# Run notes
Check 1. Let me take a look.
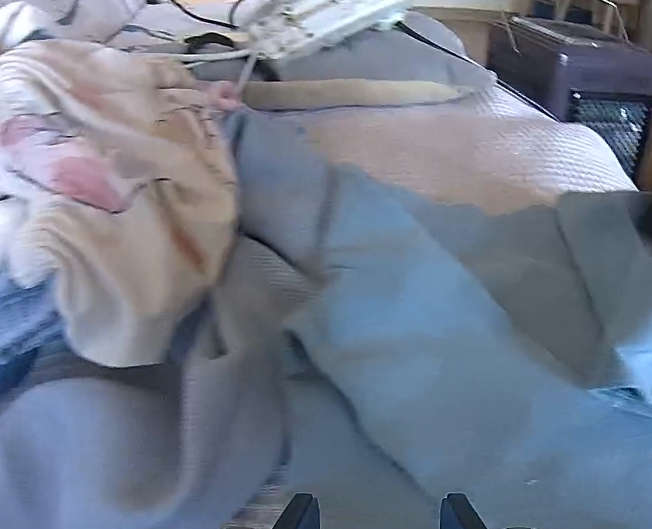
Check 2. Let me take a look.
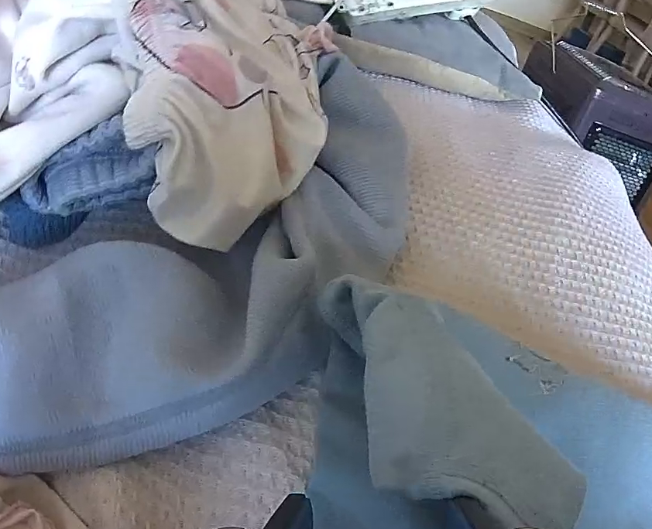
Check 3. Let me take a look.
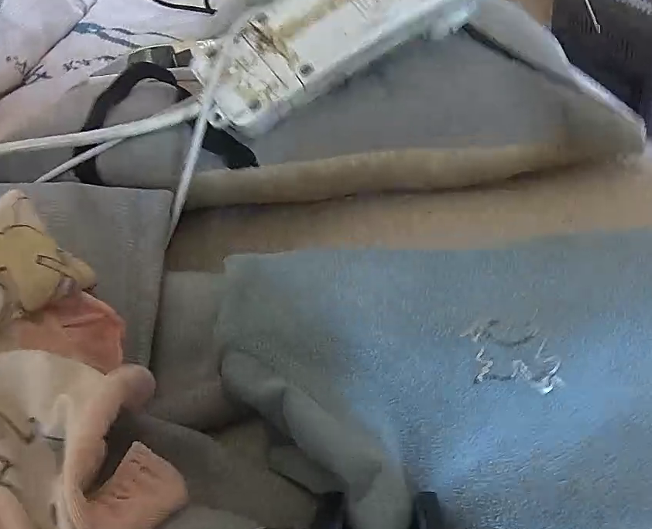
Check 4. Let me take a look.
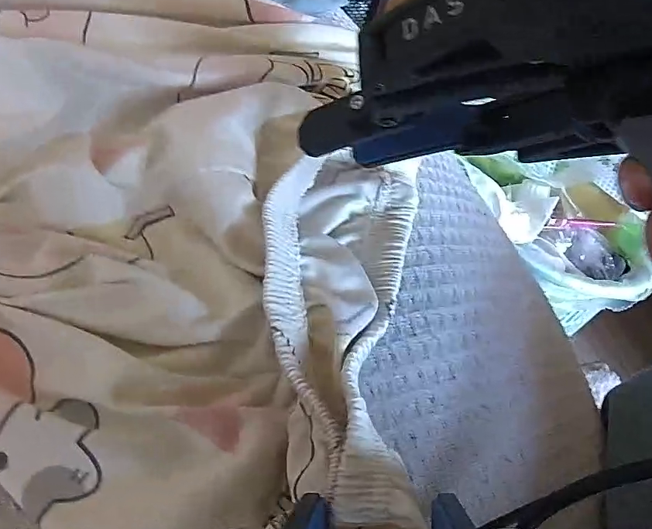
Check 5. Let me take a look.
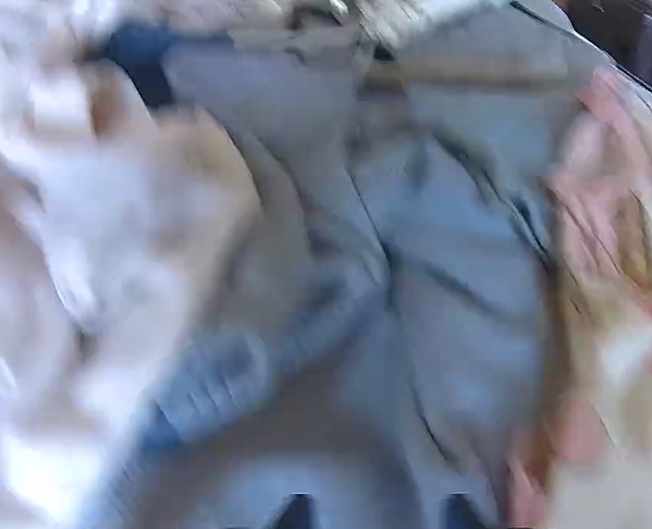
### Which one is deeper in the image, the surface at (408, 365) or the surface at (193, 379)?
The surface at (408, 365) is further away.

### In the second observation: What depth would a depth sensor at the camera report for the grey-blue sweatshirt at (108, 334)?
It's roughly 0.232 metres from the lens.

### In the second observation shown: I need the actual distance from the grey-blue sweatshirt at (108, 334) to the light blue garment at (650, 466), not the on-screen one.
I'd say 0.240 metres.

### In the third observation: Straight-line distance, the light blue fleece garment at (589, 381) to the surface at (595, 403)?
About 0.007 metres apart.

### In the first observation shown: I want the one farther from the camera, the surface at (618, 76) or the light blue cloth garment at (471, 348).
Looks like the surface at (618, 76).

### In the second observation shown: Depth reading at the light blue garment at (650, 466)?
That's 0.211 metres.

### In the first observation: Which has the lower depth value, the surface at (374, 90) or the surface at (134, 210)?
The surface at (134, 210) is closest.

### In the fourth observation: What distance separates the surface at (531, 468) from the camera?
Roughly 0.214 metres.

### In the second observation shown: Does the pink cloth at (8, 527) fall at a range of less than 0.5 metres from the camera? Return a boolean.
true

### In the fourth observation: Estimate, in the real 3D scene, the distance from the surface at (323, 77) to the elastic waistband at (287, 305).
About 0.137 metres apart.

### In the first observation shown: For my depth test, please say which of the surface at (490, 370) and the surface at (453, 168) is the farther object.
The surface at (453, 168), it's more distant.

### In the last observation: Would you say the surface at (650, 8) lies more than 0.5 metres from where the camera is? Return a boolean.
true

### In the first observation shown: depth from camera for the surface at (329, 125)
Estimated at 0.516 metres.

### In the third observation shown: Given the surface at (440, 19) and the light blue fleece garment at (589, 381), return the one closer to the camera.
That's the light blue fleece garment at (589, 381).

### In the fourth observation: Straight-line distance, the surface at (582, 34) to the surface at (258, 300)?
~0.132 metres

